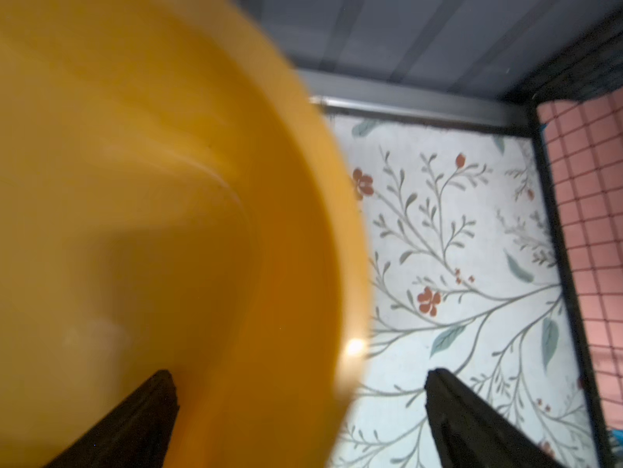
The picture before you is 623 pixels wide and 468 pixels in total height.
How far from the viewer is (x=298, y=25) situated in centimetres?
16.0

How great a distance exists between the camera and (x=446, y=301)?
0.160 meters

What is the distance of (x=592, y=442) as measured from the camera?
17.0 centimetres

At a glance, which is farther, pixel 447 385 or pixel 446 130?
pixel 446 130

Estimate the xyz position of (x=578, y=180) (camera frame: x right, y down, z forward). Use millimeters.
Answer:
(178, -33, 185)

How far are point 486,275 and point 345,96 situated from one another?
0.462 feet

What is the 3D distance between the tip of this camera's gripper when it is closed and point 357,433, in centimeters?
6.1

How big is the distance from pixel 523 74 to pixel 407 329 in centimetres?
20.9

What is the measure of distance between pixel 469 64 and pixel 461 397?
21.5 cm

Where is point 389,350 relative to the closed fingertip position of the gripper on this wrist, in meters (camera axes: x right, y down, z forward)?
(0.047, 0.008, 0.048)

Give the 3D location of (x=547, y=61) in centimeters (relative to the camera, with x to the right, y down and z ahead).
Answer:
(17.3, -11.9, 20.2)

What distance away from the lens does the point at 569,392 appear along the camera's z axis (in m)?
0.173

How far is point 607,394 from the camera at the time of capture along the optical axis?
17.0cm

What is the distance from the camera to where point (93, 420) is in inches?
3.80

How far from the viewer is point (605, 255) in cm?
17.2

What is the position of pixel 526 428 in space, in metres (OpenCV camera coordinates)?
(0.124, 0.105, 0.159)

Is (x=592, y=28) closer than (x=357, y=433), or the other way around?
(x=357, y=433)

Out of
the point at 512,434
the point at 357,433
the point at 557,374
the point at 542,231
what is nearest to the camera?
the point at 512,434

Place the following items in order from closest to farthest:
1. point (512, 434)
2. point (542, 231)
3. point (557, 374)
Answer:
1. point (512, 434)
2. point (557, 374)
3. point (542, 231)

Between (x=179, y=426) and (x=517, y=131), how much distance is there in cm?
27.9

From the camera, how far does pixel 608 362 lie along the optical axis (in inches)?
6.64

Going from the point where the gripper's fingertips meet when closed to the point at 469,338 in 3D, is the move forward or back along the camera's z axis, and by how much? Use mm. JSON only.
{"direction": "forward", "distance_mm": 64}

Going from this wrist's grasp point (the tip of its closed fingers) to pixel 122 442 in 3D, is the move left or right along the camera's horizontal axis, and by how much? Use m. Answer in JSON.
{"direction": "left", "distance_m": 0.044}

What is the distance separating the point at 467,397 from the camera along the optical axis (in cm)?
7.9

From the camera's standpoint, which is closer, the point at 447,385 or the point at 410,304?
the point at 447,385

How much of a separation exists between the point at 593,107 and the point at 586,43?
1.54 inches

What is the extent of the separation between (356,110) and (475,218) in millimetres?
103
